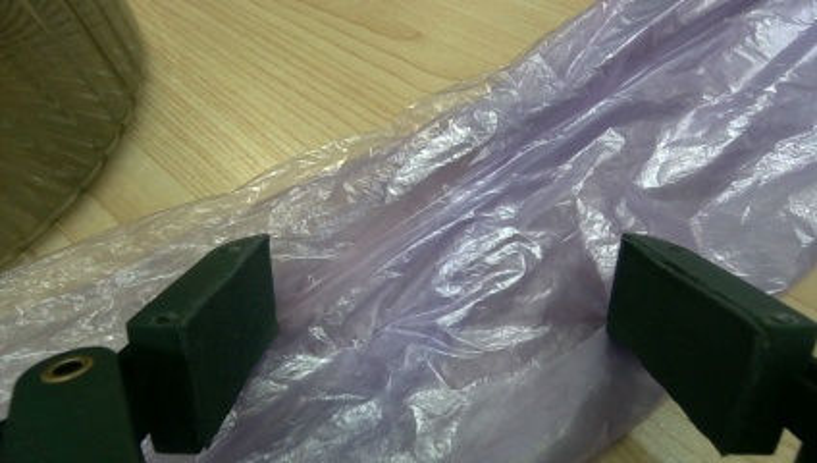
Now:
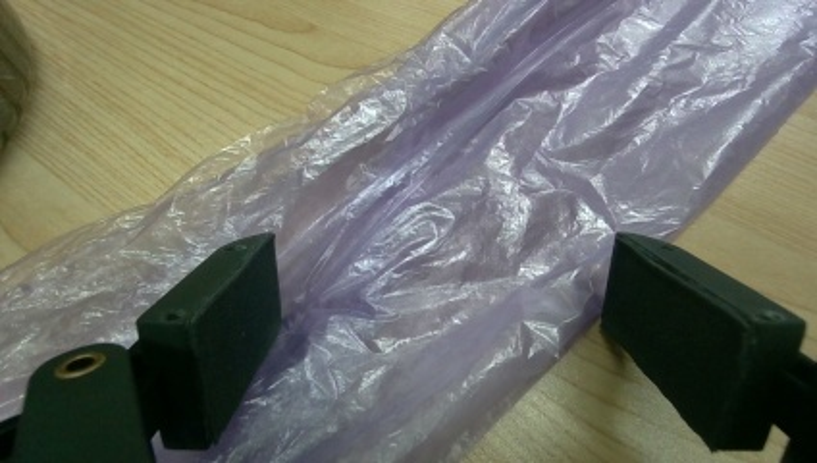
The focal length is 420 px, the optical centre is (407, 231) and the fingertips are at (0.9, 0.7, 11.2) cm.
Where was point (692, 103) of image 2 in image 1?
[801, 148]
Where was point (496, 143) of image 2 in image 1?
[586, 174]
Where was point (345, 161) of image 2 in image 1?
[430, 180]
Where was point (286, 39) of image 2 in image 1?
[392, 45]
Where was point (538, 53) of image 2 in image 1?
[636, 80]
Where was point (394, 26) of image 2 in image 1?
[502, 38]
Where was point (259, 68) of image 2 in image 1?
[366, 74]
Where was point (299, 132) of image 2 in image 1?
[385, 144]
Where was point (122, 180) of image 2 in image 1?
[234, 182]
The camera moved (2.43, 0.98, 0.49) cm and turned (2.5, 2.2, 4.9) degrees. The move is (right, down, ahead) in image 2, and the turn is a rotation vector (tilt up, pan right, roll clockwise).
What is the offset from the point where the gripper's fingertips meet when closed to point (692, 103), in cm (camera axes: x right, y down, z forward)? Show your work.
Match in image 1: (801, 148)
Lens distortion: small
Corrected for the turn = (801, 148) rotated by (-2.5, -2.2, -4.9) degrees = (761, 138)
Parallax in x = 761 - 692 = 69 px
Pixels from centre = 761 - 407 = 354 px
Depth = (focal length * move right - pixels from centre * move ahead) / parallax = (420 * 2.43 - 354 * 0.49) / 69 = (1020.6 - 173.46) / 69 = 847.14 / 69 = 12.3 cm
Right of the camera = (x - centre x) * depth / focal length = (692 - 407) * 12.3 / 420 = 8.3 cm
Down from the camera = (y - centre y) * depth / focal length = (103 - 231) * 12.3 / 420 = -3.7 cm
Offset = (right, down, depth) - fingertips = (8.3, -3.7, 12.3) - (0.9, 0.7, 11.2) = (7.4, -4.4, 1.1) cm
Between the fingers? no
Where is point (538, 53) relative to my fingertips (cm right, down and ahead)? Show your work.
Match in image 1: (636, 80)
Lens distortion: small
Corrected for the turn = (636, 80) rotated by (-2.5, -2.2, -4.9) degrees = (600, 85)
Parallax in x = 600 - 538 = 62 px
Pixels from centre = 600 - 407 = 193 px
Depth = (focal length * move right - pixels from centre * move ahead) / parallax = (420 * 2.43 - 193 * 0.49) / 62 = (1020.6 - 94.57) / 62 = 926.03 / 62 = 14.9 cm
Right of the camera = (x - centre x) * depth / focal length = (538 - 407) * 14.9 / 420 = 4.6 cm
Down from the camera = (y - centre y) * depth / focal length = (53 - 231) * 14.9 / 420 = -6.3 cm
Offset = (right, down, depth) - fingertips = (4.6, -6.3, 14.9) - (0.9, 0.7, 11.2) = (3.7, -7.0, 3.7) cm
Between the fingers? no
